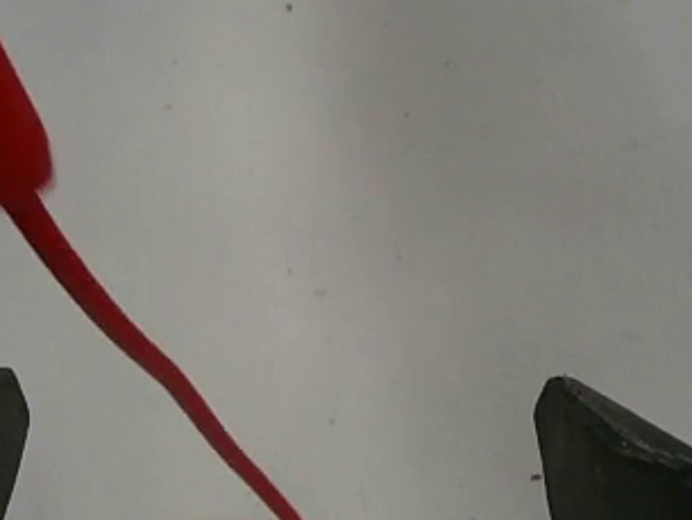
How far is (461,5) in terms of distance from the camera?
21.66 inches

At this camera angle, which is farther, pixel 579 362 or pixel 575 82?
pixel 575 82

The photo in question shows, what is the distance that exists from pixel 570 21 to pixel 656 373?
0.24 meters

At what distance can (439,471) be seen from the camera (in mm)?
386

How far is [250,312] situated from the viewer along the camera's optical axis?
42.3 centimetres

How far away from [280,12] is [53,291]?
0.22 meters

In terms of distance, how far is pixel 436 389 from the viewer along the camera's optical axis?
1.336ft

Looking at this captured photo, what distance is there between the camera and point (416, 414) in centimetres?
40.0

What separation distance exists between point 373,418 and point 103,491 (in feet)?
0.40

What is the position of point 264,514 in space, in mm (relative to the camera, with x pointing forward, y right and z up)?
(370, -35, -107)

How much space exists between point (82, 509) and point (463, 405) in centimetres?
17.3

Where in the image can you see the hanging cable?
(184, 396)

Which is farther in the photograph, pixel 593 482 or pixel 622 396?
pixel 622 396

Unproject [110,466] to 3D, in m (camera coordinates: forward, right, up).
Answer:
(0.376, -0.102, -0.089)

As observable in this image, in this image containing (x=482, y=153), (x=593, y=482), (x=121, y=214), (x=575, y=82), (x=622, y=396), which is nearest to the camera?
(x=593, y=482)

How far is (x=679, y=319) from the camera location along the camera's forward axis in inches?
17.22

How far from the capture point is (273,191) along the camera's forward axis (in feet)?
1.52

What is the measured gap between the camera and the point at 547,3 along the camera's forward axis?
0.56 meters
